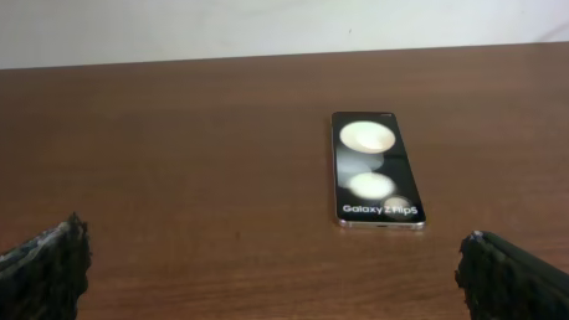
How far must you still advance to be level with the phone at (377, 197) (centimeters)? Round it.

20

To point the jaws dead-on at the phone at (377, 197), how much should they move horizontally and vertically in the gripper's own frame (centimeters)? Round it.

right by 8; down by 15

